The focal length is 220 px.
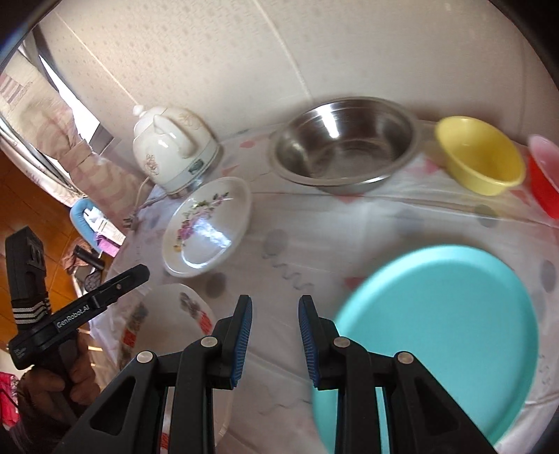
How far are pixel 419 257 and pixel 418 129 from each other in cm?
12.9

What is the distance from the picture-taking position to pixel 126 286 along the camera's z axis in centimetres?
16.6

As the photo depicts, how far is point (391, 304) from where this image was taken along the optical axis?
0.15 metres

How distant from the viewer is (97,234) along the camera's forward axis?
789mm

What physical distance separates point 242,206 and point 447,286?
25.1 cm

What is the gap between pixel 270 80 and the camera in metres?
0.28

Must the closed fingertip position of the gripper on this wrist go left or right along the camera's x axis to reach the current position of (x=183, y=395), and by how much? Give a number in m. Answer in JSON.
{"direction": "left", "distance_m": 0.028}

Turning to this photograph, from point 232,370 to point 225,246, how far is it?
202 mm

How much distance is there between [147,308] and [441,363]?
12.16 inches

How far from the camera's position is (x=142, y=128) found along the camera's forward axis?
28.7 centimetres

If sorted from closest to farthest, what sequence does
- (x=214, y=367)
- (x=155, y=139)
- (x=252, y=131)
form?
(x=214, y=367) < (x=155, y=139) < (x=252, y=131)

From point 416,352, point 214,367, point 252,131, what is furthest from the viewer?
point 252,131

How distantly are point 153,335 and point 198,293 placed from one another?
8.5 centimetres

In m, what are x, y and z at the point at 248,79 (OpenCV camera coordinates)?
(-0.046, -0.285, 0.292)

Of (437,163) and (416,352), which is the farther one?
(437,163)

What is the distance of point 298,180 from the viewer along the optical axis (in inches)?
7.33

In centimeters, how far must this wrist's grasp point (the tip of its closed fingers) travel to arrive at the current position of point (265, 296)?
7.4

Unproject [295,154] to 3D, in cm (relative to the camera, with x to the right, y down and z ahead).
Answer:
(2.5, -11.0, 25.0)

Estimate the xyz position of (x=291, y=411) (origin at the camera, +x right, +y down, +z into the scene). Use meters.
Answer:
(0.013, 0.135, 0.134)

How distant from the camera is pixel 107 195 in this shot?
18.18 inches

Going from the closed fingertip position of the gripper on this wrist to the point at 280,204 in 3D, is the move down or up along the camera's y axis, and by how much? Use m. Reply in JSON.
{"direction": "up", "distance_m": 0.083}

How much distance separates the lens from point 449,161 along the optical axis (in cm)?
15.4

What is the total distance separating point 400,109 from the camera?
180 mm

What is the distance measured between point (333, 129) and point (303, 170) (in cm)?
7.4

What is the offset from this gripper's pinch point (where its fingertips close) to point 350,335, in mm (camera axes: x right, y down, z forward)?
(58, 35, 20)

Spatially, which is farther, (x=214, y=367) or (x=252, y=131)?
(x=252, y=131)

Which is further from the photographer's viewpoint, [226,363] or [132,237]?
[132,237]
